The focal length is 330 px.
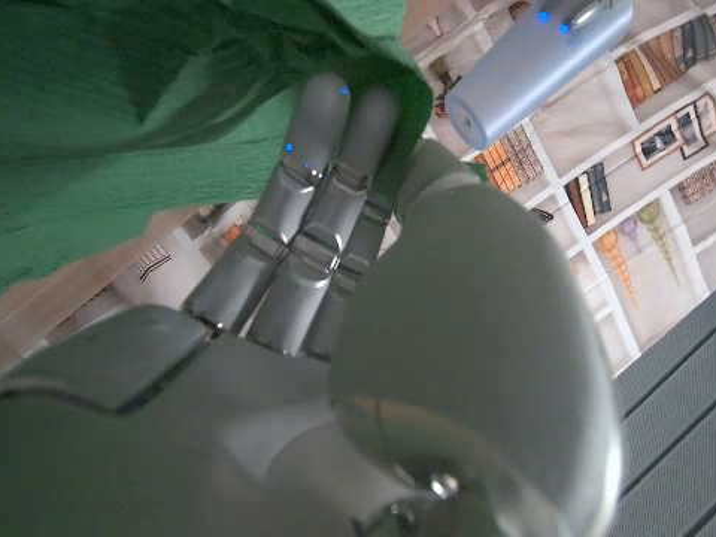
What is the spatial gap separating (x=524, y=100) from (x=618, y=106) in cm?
57.1

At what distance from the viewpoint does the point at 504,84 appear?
0.327 m

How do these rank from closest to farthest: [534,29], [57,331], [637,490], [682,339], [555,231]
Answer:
[534,29], [57,331], [555,231], [637,490], [682,339]

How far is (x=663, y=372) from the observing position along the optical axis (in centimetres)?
142.3

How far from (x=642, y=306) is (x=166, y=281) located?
103.2cm

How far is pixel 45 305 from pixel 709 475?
1.857 metres

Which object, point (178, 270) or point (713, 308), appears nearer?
point (178, 270)

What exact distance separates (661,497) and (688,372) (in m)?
0.526

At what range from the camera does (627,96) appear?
713 millimetres

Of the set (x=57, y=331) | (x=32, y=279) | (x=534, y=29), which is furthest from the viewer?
(x=57, y=331)

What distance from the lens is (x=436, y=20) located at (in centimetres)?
65.7

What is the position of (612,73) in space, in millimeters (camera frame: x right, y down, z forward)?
(534, -376, 705)

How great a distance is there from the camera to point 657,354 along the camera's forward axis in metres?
1.487

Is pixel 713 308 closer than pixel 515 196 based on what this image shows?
No

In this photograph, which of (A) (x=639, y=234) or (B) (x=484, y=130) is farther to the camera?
(A) (x=639, y=234)

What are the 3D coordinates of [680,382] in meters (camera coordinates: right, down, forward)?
(1.346, 0.441, 1.356)

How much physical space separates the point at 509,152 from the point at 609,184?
244 millimetres

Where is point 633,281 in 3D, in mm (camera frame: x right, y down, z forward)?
(633, 28, 756)

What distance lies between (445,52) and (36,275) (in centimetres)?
71.8

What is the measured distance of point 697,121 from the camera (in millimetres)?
736

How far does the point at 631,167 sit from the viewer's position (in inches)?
28.72

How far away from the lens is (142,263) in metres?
0.601

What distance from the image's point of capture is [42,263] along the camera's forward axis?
353mm
